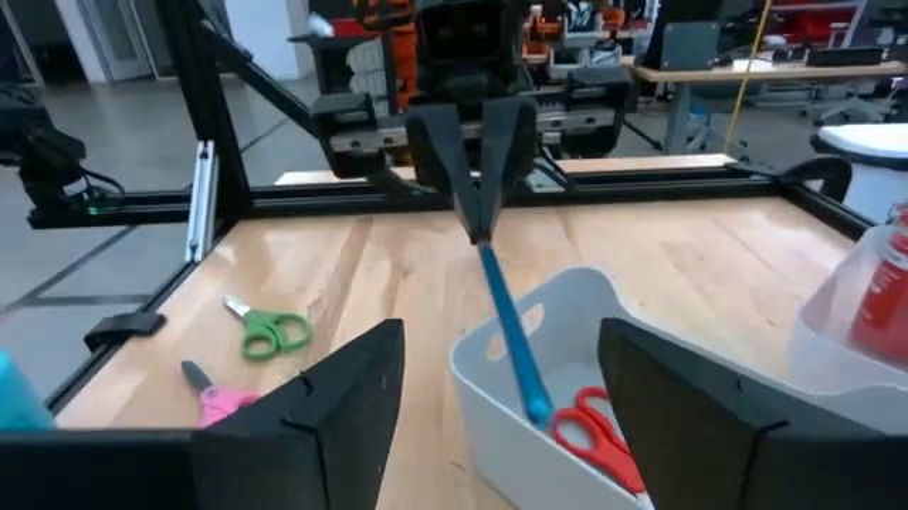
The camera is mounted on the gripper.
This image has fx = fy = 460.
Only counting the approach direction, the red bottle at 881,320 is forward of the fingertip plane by 19.4 cm.
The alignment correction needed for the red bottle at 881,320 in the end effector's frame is 29.2 cm to the right and 10.1 cm down.
